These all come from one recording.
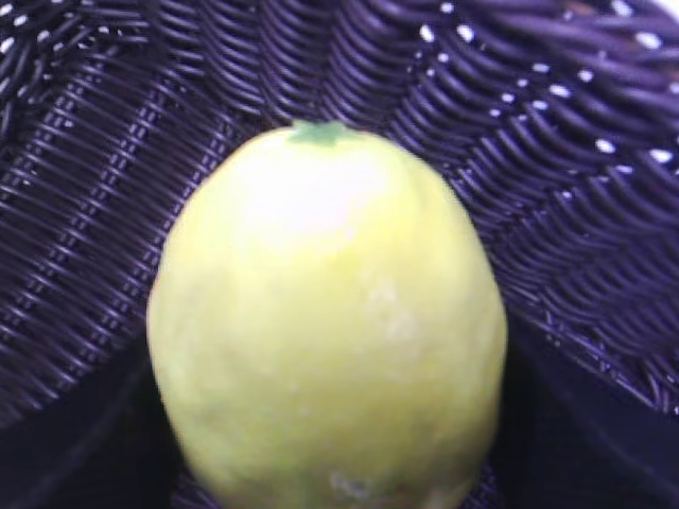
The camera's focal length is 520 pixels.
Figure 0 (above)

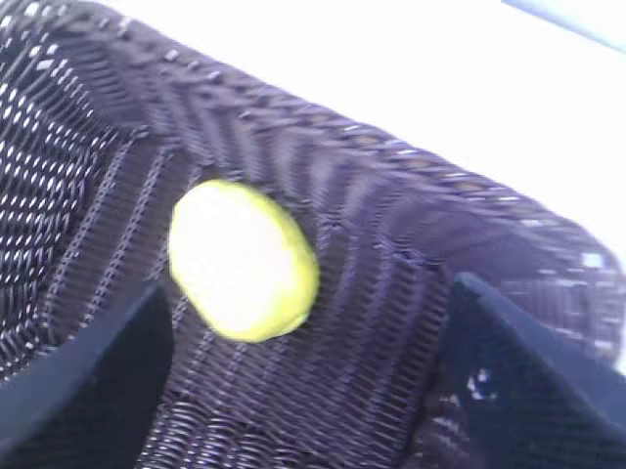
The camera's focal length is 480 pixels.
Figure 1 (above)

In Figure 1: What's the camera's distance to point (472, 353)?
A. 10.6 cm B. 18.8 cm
A. 10.6 cm
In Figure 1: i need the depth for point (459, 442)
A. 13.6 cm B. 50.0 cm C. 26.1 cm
C. 26.1 cm
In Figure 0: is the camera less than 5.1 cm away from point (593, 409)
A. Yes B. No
B. No
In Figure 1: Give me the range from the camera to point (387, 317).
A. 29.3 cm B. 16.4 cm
A. 29.3 cm
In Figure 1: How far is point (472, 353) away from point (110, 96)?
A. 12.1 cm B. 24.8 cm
B. 24.8 cm
